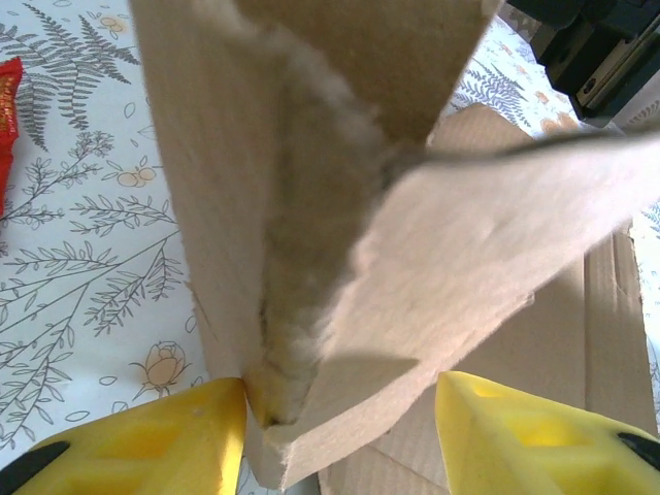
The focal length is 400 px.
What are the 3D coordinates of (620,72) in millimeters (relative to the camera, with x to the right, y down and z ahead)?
(105, -64, 145)

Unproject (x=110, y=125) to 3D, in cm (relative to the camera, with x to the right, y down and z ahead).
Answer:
(-12.4, -6.8, 22.1)

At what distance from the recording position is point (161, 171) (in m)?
0.221

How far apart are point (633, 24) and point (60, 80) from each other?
0.268 metres

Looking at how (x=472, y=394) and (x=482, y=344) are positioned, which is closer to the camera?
(x=472, y=394)

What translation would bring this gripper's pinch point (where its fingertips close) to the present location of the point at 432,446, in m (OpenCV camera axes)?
(0.048, 0.064, 0.105)

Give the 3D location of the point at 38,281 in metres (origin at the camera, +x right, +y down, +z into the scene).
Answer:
(-0.127, 0.014, 0.171)

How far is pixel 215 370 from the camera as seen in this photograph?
0.501 ft

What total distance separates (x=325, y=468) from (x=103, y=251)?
141mm

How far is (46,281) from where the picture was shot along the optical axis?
17.2 cm

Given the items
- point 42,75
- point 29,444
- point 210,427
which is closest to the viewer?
point 210,427

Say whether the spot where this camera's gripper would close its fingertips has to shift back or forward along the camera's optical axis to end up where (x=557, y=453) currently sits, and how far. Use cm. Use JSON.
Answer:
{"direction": "back", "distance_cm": 3.5}

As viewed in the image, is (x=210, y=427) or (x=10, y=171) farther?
(x=10, y=171)

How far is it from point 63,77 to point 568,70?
10.11 inches

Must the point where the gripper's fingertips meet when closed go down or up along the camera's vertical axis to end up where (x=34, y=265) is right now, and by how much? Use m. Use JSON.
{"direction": "up", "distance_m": 0.027}

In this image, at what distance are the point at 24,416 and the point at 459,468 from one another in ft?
0.514

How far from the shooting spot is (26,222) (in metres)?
0.180

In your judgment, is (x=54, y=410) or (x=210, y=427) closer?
(x=210, y=427)

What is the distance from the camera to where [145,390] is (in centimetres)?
16.6

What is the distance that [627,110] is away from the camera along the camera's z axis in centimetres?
15.9

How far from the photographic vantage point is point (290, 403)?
0.248 ft

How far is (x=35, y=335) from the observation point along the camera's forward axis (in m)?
0.161

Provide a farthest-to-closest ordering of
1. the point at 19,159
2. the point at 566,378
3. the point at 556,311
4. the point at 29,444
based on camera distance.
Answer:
the point at 556,311, the point at 566,378, the point at 19,159, the point at 29,444

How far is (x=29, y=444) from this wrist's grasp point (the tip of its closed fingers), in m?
0.128

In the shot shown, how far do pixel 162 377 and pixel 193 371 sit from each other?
0.013 meters

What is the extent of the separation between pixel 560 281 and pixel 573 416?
271 mm

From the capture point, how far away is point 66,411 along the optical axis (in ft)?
0.501
